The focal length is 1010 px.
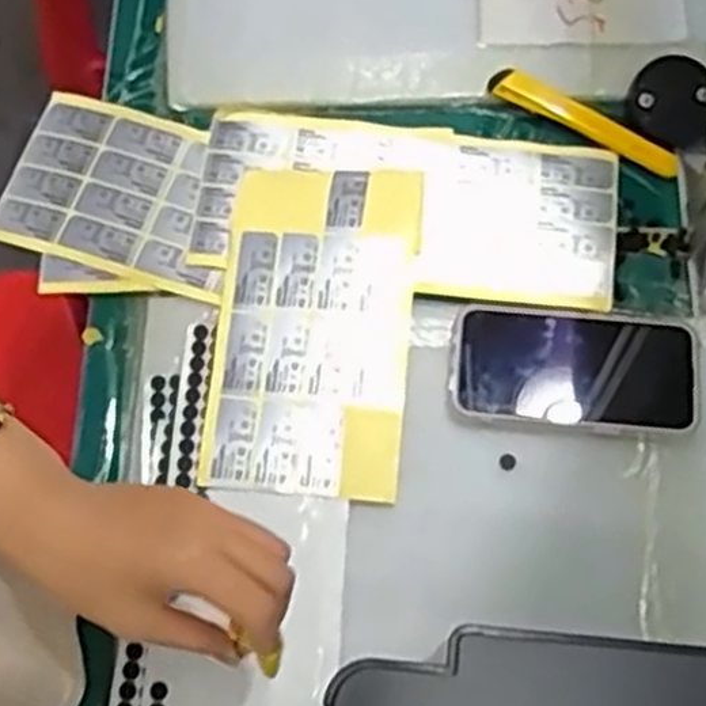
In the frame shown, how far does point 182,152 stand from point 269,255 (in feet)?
0.366

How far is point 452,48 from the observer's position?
712 millimetres

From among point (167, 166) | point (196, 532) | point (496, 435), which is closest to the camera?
point (196, 532)

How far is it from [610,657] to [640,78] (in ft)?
1.806

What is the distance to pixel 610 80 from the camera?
710mm

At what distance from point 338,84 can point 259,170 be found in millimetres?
87

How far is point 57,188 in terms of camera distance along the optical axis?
2.253ft

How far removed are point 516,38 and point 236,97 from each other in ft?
0.663

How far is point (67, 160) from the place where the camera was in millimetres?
699

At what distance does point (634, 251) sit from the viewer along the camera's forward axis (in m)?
0.677

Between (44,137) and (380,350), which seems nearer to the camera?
(380,350)

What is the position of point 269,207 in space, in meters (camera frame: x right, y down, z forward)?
(-0.055, -0.096, 0.667)

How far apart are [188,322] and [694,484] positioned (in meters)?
0.329

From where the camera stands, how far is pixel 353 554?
0.593 metres

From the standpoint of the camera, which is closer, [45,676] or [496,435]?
[45,676]

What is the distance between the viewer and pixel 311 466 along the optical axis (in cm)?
60.8

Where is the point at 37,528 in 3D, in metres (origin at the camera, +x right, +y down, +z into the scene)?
(-0.141, 0.078, 0.448)

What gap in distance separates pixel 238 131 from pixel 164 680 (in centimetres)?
36.3

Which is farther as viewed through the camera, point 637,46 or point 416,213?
point 637,46

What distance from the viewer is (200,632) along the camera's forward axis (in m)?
0.481

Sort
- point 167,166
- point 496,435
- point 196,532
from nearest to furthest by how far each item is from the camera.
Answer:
point 196,532
point 496,435
point 167,166

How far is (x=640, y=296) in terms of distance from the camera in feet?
2.195

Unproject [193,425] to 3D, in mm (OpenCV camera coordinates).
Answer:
(-98, 45, 619)
